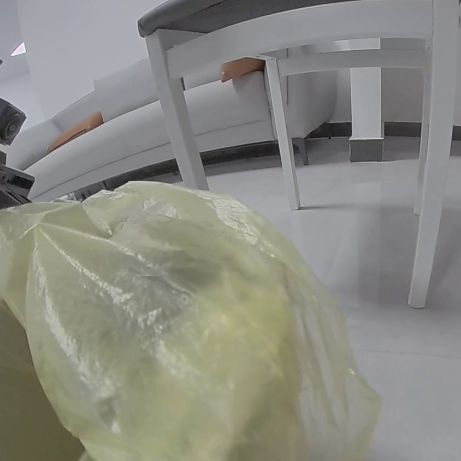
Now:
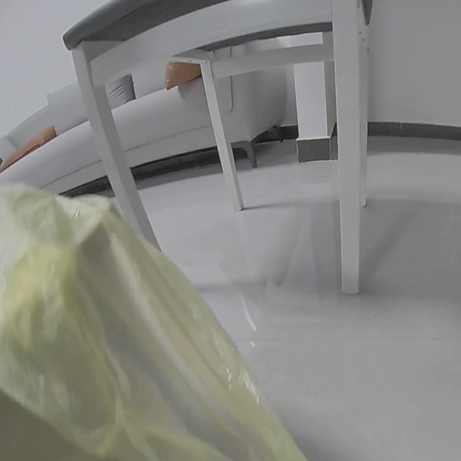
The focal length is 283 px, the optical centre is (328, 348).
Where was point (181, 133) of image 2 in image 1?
[234, 126]
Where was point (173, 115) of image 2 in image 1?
[228, 107]
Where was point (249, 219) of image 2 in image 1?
[305, 219]
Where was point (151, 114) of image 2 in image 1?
[205, 106]
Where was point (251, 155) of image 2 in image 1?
[303, 151]
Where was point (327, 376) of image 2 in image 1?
[395, 388]
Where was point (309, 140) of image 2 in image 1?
[362, 140]
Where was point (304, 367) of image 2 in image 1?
[373, 378]
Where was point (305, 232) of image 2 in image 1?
[365, 238]
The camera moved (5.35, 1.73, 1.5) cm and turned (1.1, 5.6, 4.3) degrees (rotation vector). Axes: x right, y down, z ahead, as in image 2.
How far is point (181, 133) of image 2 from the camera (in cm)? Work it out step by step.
Same point in image 1: (234, 126)
Lens distortion: too large to triangulate
Estimated depth ~ 91.3 cm
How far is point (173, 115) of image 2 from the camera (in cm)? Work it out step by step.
Same point in image 1: (228, 107)
Lens distortion: too large to triangulate
Estimated depth ~ 84.5 cm
